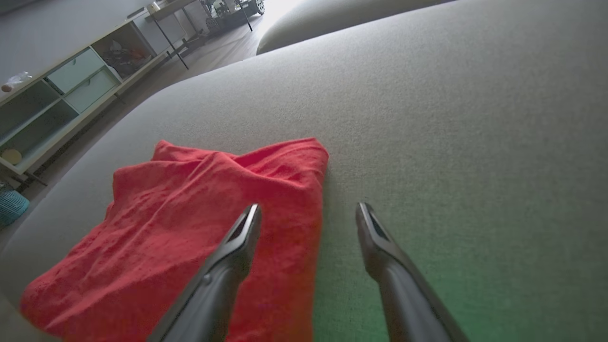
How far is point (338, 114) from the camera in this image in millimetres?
202

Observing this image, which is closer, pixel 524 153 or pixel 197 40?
pixel 524 153

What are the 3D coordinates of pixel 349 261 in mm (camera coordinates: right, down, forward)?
(26, 41, 134)

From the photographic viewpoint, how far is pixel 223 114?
28.3 centimetres

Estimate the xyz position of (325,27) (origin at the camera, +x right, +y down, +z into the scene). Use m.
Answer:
(0.047, -0.378, 0.537)

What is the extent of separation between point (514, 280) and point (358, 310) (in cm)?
7.3

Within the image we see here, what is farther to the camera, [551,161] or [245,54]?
[245,54]

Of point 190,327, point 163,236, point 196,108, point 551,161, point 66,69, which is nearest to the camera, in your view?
point 190,327

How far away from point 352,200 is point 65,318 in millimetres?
207

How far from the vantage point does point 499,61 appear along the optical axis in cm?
17.5

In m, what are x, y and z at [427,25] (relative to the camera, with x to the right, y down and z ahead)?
(0.136, -0.183, 0.253)

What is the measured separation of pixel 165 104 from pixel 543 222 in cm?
49.6

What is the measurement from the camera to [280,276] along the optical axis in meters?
0.12

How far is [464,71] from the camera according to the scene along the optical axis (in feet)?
0.60

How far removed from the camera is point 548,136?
0.13 meters

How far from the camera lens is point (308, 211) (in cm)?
13.3

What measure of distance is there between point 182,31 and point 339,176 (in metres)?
3.22

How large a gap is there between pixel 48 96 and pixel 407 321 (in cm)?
245.4

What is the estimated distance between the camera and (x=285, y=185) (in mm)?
138

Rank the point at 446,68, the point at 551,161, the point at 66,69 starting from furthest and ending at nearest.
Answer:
1. the point at 66,69
2. the point at 446,68
3. the point at 551,161

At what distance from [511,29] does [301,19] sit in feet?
1.62

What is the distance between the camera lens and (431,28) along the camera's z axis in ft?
0.80

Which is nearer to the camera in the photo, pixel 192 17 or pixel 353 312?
pixel 353 312
